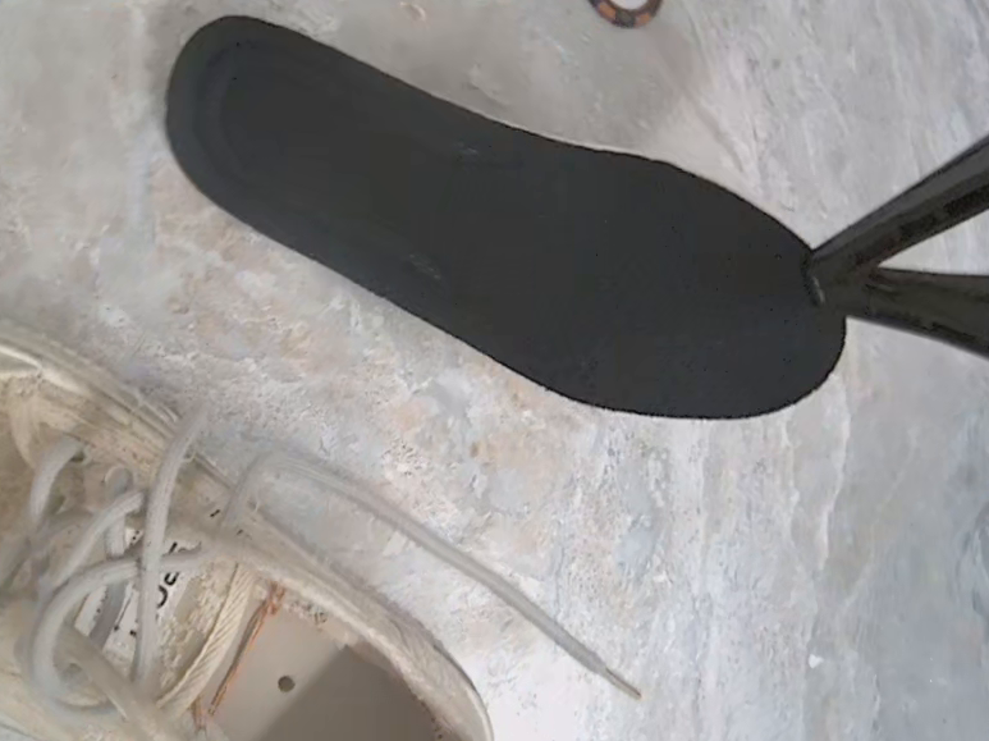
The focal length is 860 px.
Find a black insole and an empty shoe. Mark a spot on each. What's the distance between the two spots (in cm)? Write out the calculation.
Black insole: pixel (486, 233), depth ≈ 31.9 cm
Empty shoe: pixel (111, 568), depth ≈ 20.4 cm
Offset in the image plane ≈ 13.8 cm
Depth offset = 31.9 - 20.4 = 11.5 cm
Distance = √(offset in the image plane² + depth offset²) = √(13.8² + 11.5²) = 18.0 cm
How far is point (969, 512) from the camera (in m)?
0.391
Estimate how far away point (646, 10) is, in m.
0.376
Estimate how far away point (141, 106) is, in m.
0.306
